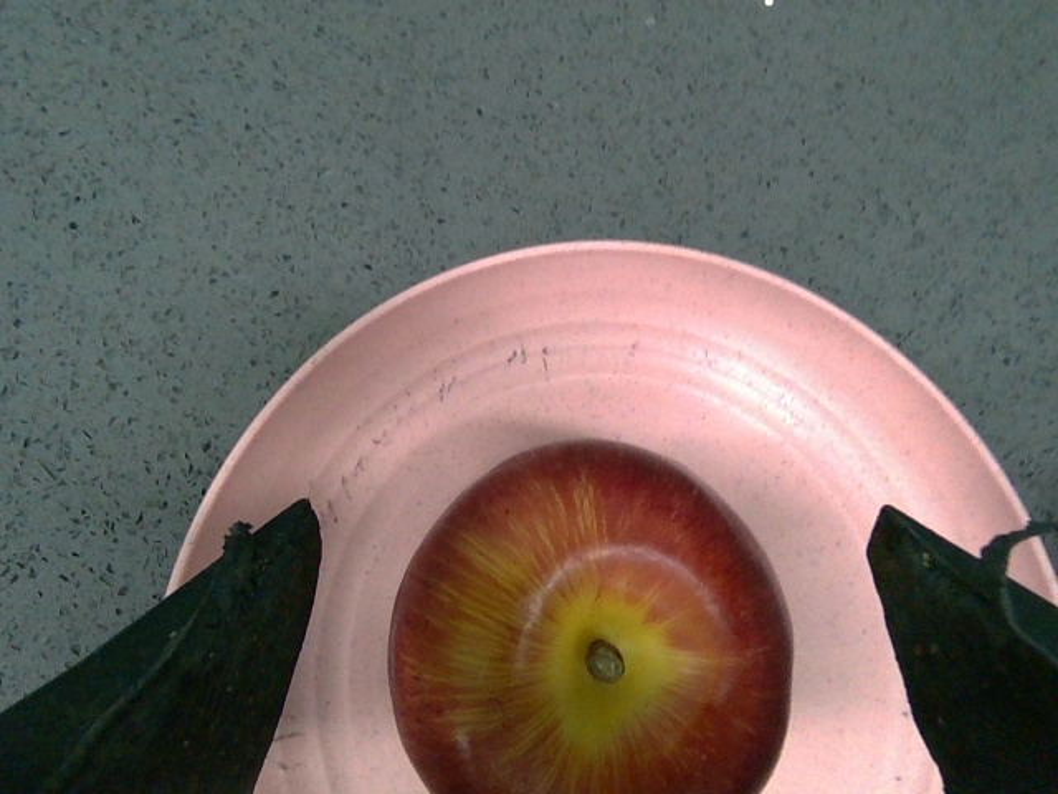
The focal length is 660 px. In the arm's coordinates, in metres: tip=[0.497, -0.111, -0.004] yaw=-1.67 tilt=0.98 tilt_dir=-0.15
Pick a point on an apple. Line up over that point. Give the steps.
Apple: pixel (589, 629)
Spot straight below the gripper: (583, 542)
Error right in the picture ≈ 0.001 m
Error up in the picture ≈ -0.014 m
Picture right, in the arm's axes = (cos(yaw), sin(yaw)) = (cos(-1.67), sin(-1.67)) = (-0.099, -0.995)
Picture up, in the arm's axes = (-sin(yaw), cos(yaw)) = (0.995, -0.099)
Move = error right × picture right + error up × picture up = 0.001 × (-0.099, -0.995) + (-0.014) × (0.995, -0.099) = (-0.014, 0.000) m
Goal = tip + move = (0.497, -0.111) + (-0.014, 0.000) = (0.483, -0.111) m
Length of the move = √((-0.014)² + 0.000²) = 0.014 m
Lined up before moving (within 0.02 m)? 0.014 < 0.02, so yes
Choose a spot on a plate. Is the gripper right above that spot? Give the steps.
Plate: pixel (691, 356)
Spot straight below the gripper: (583, 542)
Error right in the picture ≈ 0.044 m
Error up in the picture ≈ 0.073 m
Picture right, in the arm's axes = (cos(yaw), sin(yaw)) = (cos(-1.67), sin(-1.67)) = (-0.099, -0.995)
Picture up, in the arm's axes = (-sin(yaw), cos(yaw)) = (0.995, -0.099)
Move = error right × picture right + error up × picture up = 0.044 × (-0.099, -0.995) + 0.073 × (0.995, -0.099) = (0.068, -0.051) m
Goal = tip + move = (0.497, -0.111) + (0.068, -0.051) = (0.565, -0.162) m
Length of the move = √(0.068² + (-0.051)²) = 0.085 m
Lined up (within 0.02 m)? 0.085 ≥ 0.02, so no
